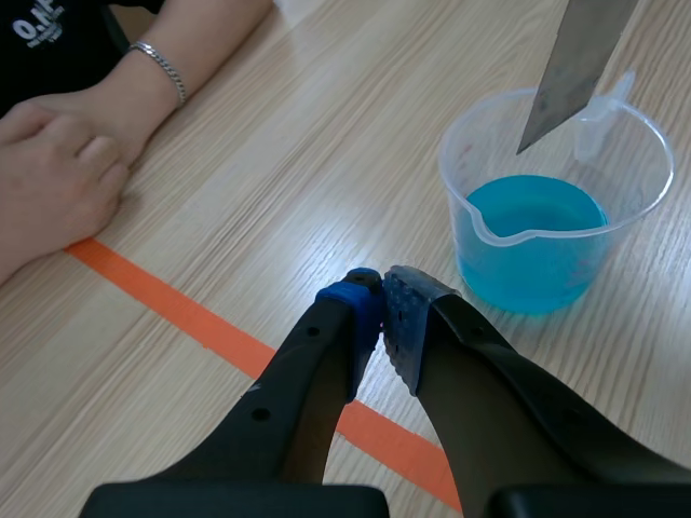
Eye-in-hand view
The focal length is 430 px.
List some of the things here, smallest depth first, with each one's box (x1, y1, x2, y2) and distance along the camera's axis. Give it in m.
clear plastic measuring cup: [439, 72, 674, 313]; 0.162 m
blue liquid: [457, 175, 609, 314]; 0.190 m
orange tape strip: [66, 240, 460, 510]; 0.201 m
silver chain bracelet: [130, 41, 187, 108]; 0.380 m

